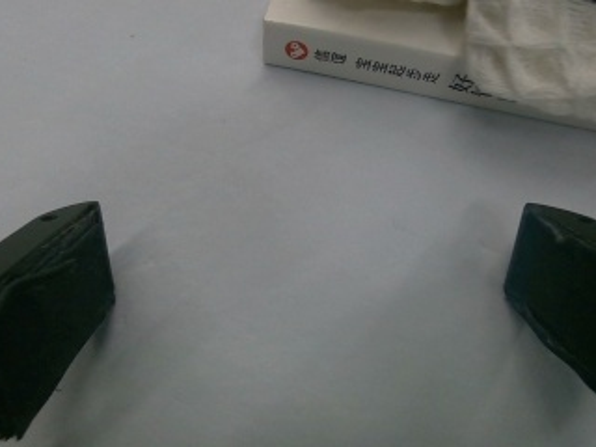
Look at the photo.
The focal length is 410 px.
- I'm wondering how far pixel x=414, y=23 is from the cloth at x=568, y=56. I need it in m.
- 0.039 meters or so.
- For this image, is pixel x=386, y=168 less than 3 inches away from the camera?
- No
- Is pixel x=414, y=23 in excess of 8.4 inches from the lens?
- No
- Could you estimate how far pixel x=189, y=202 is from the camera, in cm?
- Estimated at 10.6 centimeters.
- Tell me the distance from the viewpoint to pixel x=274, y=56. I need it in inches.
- I'd estimate 4.8 inches.
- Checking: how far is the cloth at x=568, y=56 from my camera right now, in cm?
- I'd say 9.8 centimeters.
